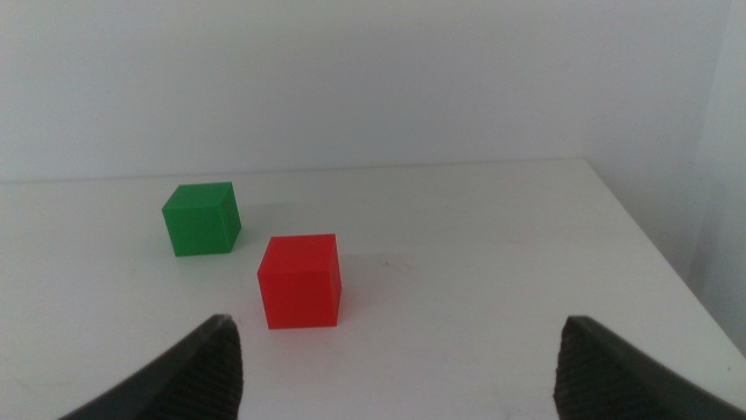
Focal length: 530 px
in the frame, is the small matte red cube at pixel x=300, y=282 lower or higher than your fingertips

higher

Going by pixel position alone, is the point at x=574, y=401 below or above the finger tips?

below

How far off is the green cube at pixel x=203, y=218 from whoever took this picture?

474 millimeters

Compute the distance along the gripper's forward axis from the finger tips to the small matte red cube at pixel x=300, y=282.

229 millimeters

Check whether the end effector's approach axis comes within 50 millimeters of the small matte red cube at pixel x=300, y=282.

no

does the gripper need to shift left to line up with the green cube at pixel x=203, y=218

yes

